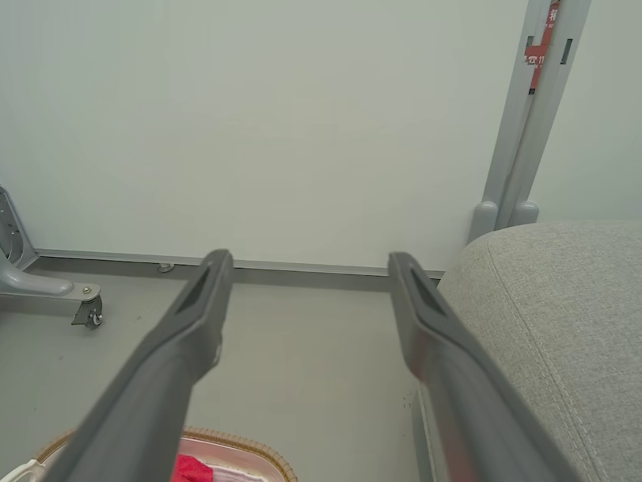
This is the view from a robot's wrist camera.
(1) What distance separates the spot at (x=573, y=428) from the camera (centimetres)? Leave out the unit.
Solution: 24.8
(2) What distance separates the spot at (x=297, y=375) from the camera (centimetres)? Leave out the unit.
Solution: 68.3
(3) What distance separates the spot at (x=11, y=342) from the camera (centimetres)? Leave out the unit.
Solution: 73.2
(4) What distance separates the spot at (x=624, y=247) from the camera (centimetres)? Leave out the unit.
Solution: 37.3
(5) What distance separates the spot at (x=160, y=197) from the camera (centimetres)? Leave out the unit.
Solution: 76.9
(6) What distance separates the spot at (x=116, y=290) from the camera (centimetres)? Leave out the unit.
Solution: 87.8
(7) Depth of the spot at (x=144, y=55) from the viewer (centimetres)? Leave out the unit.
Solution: 63.6
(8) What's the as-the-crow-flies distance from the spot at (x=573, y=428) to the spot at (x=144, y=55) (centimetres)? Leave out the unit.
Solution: 74.1
